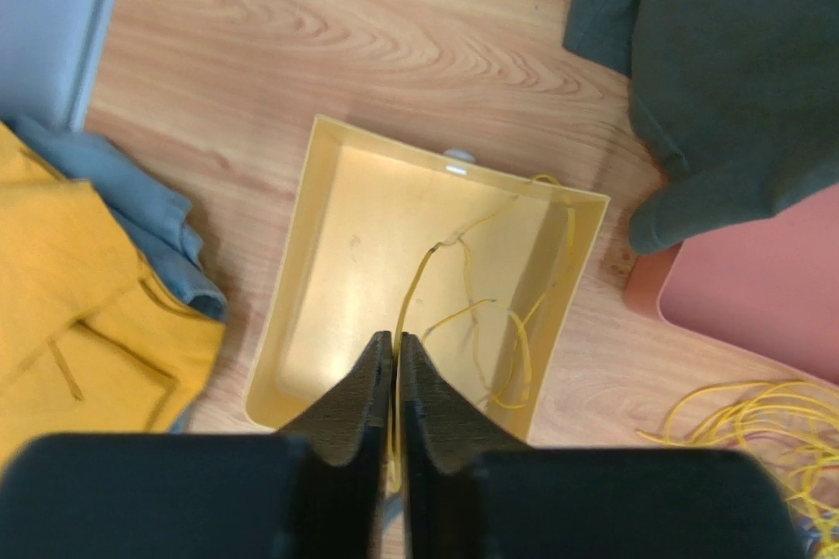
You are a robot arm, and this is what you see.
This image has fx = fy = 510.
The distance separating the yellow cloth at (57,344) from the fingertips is 27.3 cm.
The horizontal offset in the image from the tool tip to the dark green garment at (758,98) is 17.6 cm right.
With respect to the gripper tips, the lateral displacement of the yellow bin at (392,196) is 0.5 cm left.
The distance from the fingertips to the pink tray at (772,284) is 33.6 cm.
